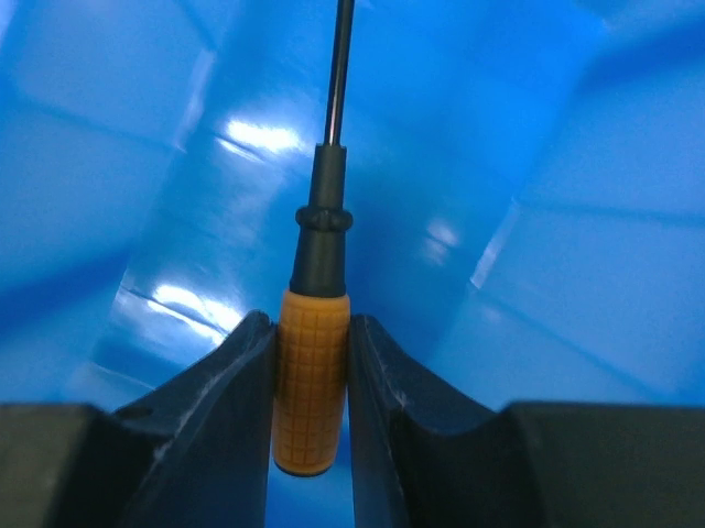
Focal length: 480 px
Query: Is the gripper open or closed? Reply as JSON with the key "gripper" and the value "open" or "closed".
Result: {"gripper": "closed"}
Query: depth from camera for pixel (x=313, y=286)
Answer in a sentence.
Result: In camera coordinates, pixel (x=313, y=286) has a depth of 12.1 cm.
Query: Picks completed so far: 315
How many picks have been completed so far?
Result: 315 picks
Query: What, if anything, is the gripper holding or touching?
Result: It is holding a tool with an orange handle and a thin dark shaft, which looks like a screwdriver.
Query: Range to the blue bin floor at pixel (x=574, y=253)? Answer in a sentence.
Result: Looking through the camera, the blue bin floor at pixel (x=574, y=253) is about 15.7 cm away.
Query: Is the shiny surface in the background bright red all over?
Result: No, it's blue.
